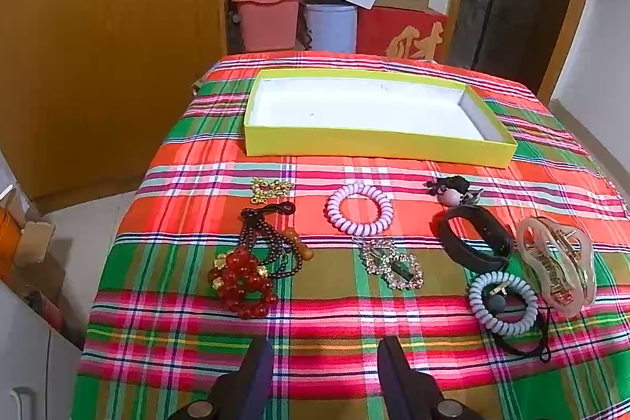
[request] Does the width of the jewelry located at x=332, y=209 exceed 4 centimetres?
A) No
B) Yes
[reply] B)
[request] Which object lies further away from the lens, the wooden wardrobe or the yellow box located at x=497, y=148?
A) the wooden wardrobe
B) the yellow box
[reply] A)
